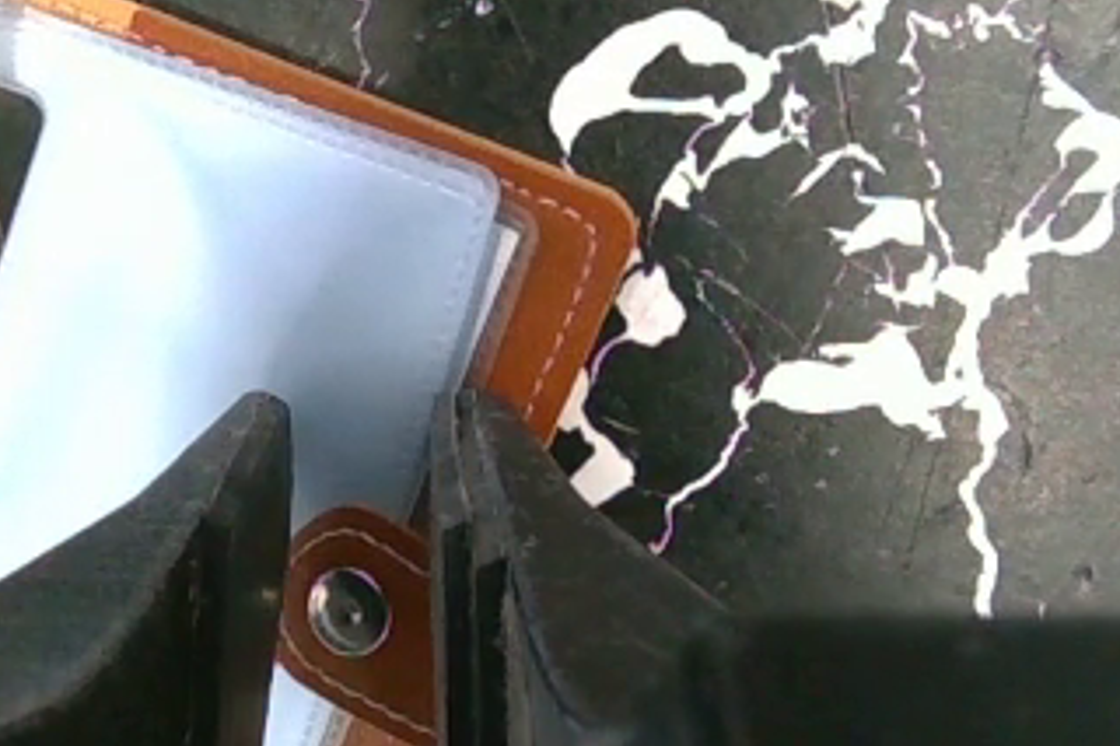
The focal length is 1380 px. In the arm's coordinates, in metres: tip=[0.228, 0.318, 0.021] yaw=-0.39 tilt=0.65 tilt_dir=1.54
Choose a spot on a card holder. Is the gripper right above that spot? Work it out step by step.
Card holder: at (246, 134)
Spot straight below the gripper: (360, 413)
Error right in the picture ≈ -0.012 m
Error up in the picture ≈ 0.030 m
Picture right, in the arm's axes = (cos(yaw), sin(yaw)) = (cos(-0.39), sin(-0.39)) = (0.925, -0.380)
Picture up, in the arm's axes = (-sin(yaw), cos(yaw)) = (0.380, 0.925)
Move = error right × picture right + error up × picture up = -0.012 × (0.925, -0.380) + 0.030 × (0.380, 0.925) = (0.000, 0.032) m
New position = tip + move = (0.228, 0.318) + (0.000, 0.032) = (0.228, 0.350) m
Length of the move = √(0.000² + 0.032²) = 0.032 m
Lined up (within 0.02 m)? 0.032 ≥ 0.02, so no
